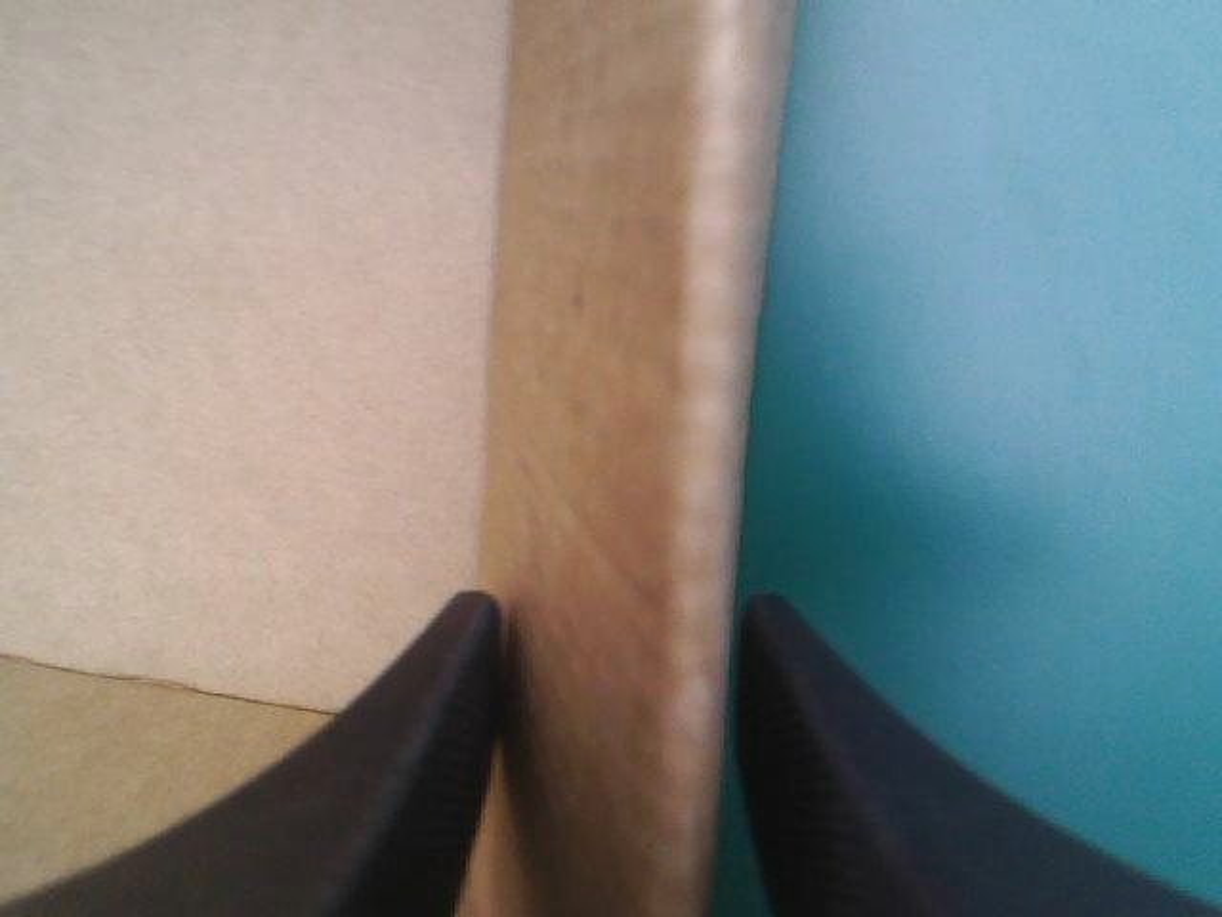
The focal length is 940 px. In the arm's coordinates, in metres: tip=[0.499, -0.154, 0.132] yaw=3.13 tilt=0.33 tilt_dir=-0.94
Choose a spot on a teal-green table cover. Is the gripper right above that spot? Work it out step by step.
Teal-green table cover: pixel (993, 384)
Going straight down, the gripper lands at: (676, 556)
Gap right in the picture ~ 0.054 m
Gap up in the picture ~ 0.035 m
Picture right, in the arm's axes = (cos(yaw), sin(yaw)) = (cos(3.13), sin(3.13)) = (-1.000, 0.012)
Picture up, in the arm's axes = (-sin(yaw), cos(yaw)) = (-0.012, -1.000)
Move = gap right * picture right + gap up * picture up = 0.054 * (-1.000, 0.012) + 0.035 * (-0.012, -1.000) = (-0.054, -0.034) m
Goal = tip + move = (0.499, -0.154) + (-0.054, -0.034) = (0.445, -0.188) m
Length of the move = sqrt((-0.054)**2 + (-0.034)**2) = 0.064 m
Lined up (within 0.02 m)? 0.064 >= 0.02, so no
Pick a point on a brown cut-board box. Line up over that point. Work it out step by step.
Brown cut-board box: pixel (247, 346)
Going straight down, the gripper lands at: (676, 556)
Gap right in the picture ~ -0.087 m
Gap up in the picture ~ 0.038 m
Picture right, in the arm's axes = (cos(yaw), sin(yaw)) = (cos(3.13), sin(3.13)) = (-1.000, 0.012)
Picture up, in the arm's axes = (-sin(yaw), cos(yaw)) = (-0.012, -1.000)
Move = gap right * picture right + gap up * picture up = -0.087 * (-1.000, 0.012) + 0.038 * (-0.012, -1.000) = (0.087, -0.039) m
Goal = tip + move = (0.499, -0.154) + (0.087, -0.039) = (0.586, -0.193) m
Length of the move = sqrt(0.087**2 + (-0.039)**2) = 0.095 m
Lined up before the move (within 0.02 m)? 0.095 >= 0.02, so no
